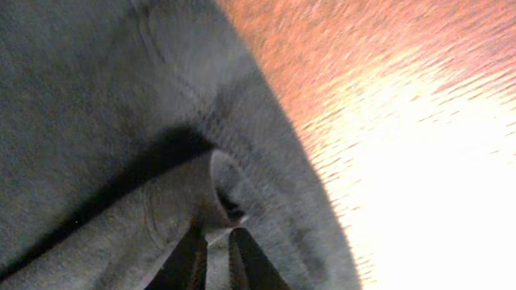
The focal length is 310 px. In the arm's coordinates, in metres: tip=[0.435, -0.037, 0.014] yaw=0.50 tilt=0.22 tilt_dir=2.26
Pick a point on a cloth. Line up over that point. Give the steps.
Cloth: at (90, 78)
Where the gripper would land: (216, 227)
Offset right in the picture ≈ -0.046 m
Offset up in the picture ≈ 0.049 m
Picture right, in the arm's axes = (cos(yaw), sin(yaw)) = (cos(0.50), sin(0.50)) = (0.878, 0.479)
Picture up, in the arm's axes = (-sin(yaw), cos(yaw)) = (-0.479, 0.878)
Move = offset right * picture right + offset up * picture up = -0.046 * (0.878, 0.479) + 0.049 * (-0.479, 0.878) = (-0.064, 0.021) m
New position = tip + move = (0.435, -0.037) + (-0.064, 0.021) = (0.371, -0.016) m
Length of the move = sqrt((-0.064)^2 + 0.021^2) = 0.067 m
Lined up before moving (within 0.02 m)? 0.067 >= 0.02, so no
